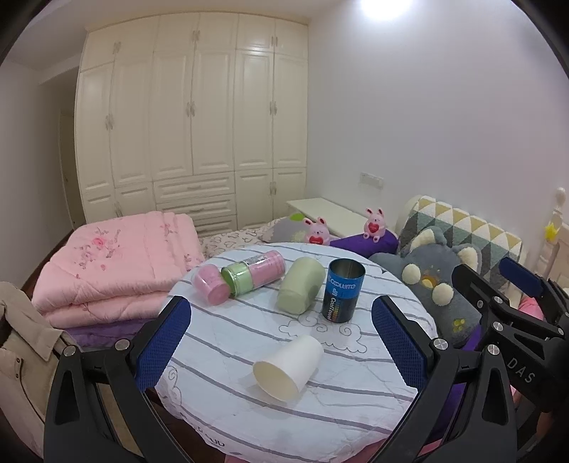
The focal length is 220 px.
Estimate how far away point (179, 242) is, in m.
1.142
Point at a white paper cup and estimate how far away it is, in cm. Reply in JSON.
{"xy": [288, 367], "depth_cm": 22.3}
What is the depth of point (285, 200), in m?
2.328
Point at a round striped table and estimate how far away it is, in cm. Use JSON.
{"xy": [356, 402], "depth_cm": 21.9}
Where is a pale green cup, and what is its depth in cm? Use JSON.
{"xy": [301, 285], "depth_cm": 39.4}
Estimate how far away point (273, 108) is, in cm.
189.7
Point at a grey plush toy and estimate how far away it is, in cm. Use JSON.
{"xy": [437, 285], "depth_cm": 69.7}
